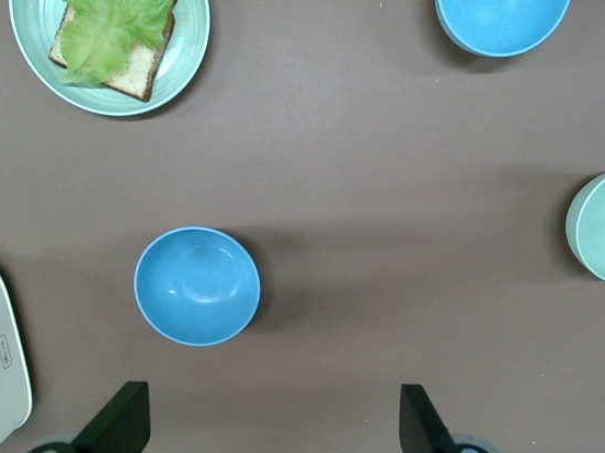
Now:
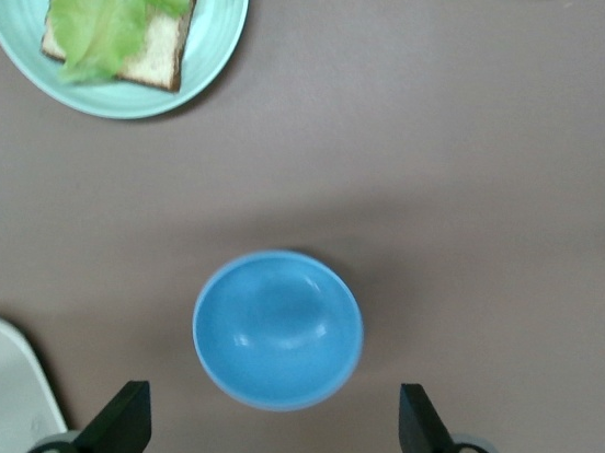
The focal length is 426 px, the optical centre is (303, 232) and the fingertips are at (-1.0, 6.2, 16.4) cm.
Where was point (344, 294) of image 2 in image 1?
[252, 269]
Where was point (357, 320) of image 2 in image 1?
[256, 286]
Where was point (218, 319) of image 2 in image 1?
[155, 273]
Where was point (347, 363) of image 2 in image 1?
[248, 319]
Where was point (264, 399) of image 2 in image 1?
[181, 336]
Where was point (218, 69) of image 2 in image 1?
[180, 89]
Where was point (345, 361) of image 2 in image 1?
[246, 317]
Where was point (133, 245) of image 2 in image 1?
[98, 210]
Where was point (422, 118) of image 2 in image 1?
[326, 146]
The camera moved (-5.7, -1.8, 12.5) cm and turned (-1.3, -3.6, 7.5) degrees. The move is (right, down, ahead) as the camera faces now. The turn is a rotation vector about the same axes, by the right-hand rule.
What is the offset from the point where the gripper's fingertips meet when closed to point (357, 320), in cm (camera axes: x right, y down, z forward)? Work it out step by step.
In image 1: (256, 286)
Lens distortion: small
With the camera's turn undone = (256, 286) rotated by (1.3, 3.6, -7.5) degrees = (290, 280)
Parallax in x = 290 - 357 = -67 px
Pixels from centre = 290 - 303 = -13 px
Depth = (focal length * move right - pixels from centre * move ahead) / parallax = (426 * (-5.7) - (-13) * 12.5) / (-67) = (-2428.2 - (-162.5)) / (-67) = -2265.7 / (-67) = 33.8 cm
Right of the camera = (x - centre x) * depth / focal length = (357 - 303) * 33.8 / 426 = 4.3 cm
Down from the camera = (y - centre y) * depth / focal length = (320 - 232) * 33.8 / 426 = 7.0 cm
Offset = (right, down, depth) - fingertips = (4.3, 7.0, 33.8) - (-1.0, 6.2, 16.4) = (5.3, 0.8, 17.4) cm
Between the fingers? no
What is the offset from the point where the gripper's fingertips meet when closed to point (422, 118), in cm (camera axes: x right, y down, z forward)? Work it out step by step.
In image 1: (326, 146)
Lens distortion: small
With the camera's turn undone = (326, 146) rotated by (1.3, 3.6, -7.5) degrees = (341, 131)
Parallax in x = 341 - 422 = -81 px
Pixels from centre = 341 - 303 = 38 px
Depth = (focal length * move right - pixels from centre * move ahead) / parallax = (426 * (-5.7) - 38 * 12.5) / (-81) = (-2428.2 - 475) / (-81) = -2903.2 / (-81) = 35.8 cm
Right of the camera = (x - centre x) * depth / focal length = (422 - 303) * 35.8 / 426 = 10.0 cm
Down from the camera = (y - centre y) * depth / focal length = (118 - 232) * 35.8 / 426 = -9.6 cm
Offset = (right, down, depth) - fingertips = (10.0, -9.6, 35.8) - (-1.0, 6.2, 16.4) = (11.0, -15.8, 19.4) cm
Between the fingers? no
